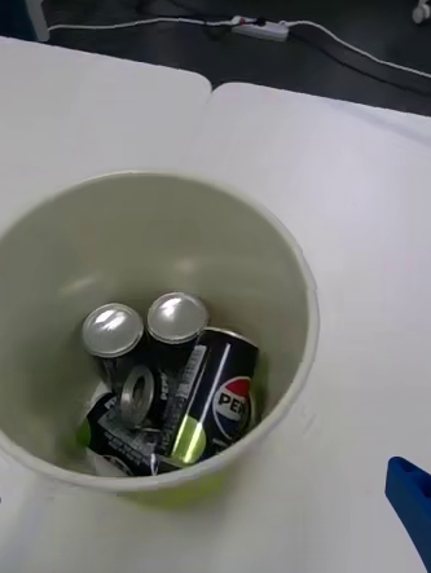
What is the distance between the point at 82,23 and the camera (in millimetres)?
2292

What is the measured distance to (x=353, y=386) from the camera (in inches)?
19.75

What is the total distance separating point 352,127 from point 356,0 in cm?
194.0

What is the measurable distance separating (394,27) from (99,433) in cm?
228.1

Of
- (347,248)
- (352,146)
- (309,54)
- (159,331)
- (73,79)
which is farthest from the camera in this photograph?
(309,54)

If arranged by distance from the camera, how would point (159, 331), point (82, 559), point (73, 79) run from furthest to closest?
point (73, 79)
point (82, 559)
point (159, 331)

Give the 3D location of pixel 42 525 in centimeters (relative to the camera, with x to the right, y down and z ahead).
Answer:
(-15.4, 21.2, 42.8)

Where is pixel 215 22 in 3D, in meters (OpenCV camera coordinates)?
(-0.002, -1.115, 2.258)

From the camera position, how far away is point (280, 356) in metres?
0.348

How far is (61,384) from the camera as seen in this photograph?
0.418m

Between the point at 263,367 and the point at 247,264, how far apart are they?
0.078m

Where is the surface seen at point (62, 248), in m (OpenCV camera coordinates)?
(-0.109, -0.026, 0.364)

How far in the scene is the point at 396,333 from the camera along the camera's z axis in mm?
534

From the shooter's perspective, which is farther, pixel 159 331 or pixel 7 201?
pixel 7 201

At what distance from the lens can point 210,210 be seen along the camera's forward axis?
0.351 metres

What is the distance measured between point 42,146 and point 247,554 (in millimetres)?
558

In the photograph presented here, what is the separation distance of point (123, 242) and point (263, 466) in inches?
9.45

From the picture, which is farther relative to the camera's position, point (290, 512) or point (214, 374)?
point (290, 512)

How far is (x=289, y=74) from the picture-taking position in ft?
6.778

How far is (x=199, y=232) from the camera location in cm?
37.0

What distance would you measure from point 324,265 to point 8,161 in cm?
42.7

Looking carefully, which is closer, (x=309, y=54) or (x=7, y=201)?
(x=7, y=201)

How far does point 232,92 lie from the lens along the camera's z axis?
74.1 centimetres
